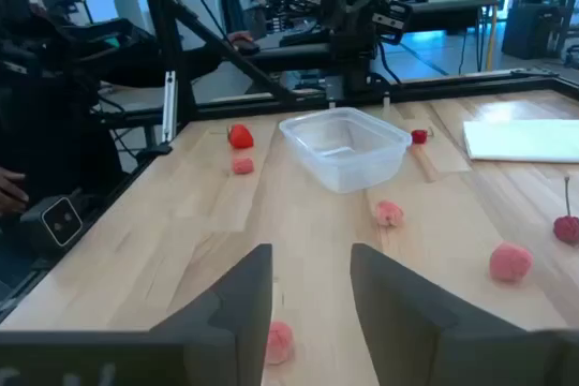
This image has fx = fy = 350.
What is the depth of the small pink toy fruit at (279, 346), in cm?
23.0
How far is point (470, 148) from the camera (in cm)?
46.4
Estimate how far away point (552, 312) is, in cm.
24.3
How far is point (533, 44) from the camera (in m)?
3.724
